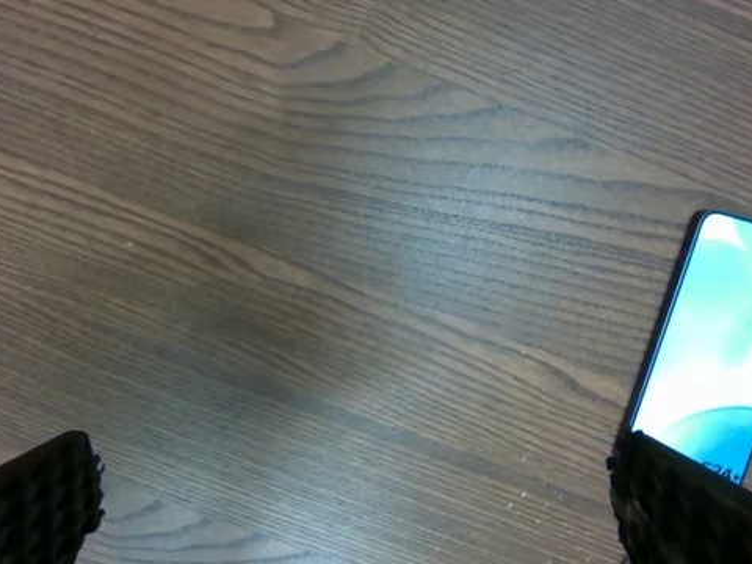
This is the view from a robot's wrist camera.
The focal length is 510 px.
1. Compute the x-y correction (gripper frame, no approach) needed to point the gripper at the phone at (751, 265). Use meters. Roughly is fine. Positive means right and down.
(0.23, 0.04)
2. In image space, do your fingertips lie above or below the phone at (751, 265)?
below
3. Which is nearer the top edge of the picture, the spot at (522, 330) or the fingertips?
the spot at (522, 330)
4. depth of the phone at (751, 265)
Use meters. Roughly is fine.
0.28
